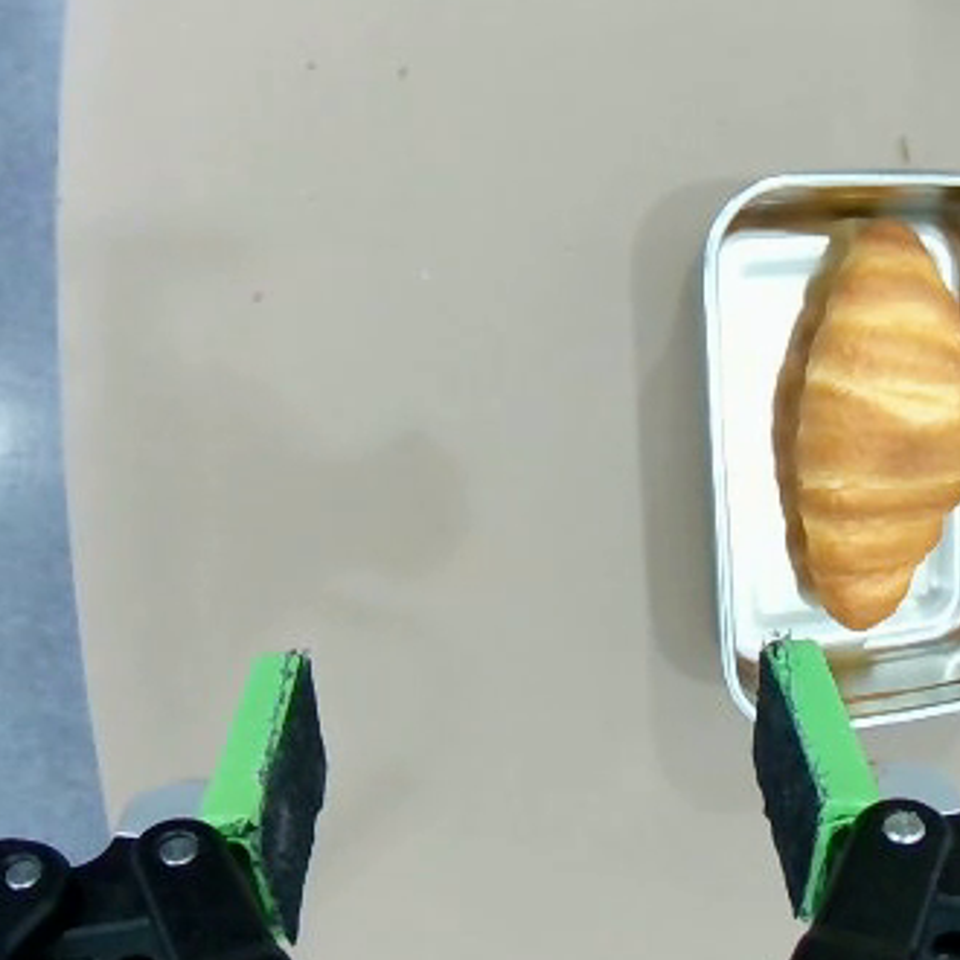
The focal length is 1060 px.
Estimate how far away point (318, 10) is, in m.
0.354
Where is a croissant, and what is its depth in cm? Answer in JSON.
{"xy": [880, 411], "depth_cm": 34.6}
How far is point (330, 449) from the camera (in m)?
0.367
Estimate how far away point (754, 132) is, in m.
0.378
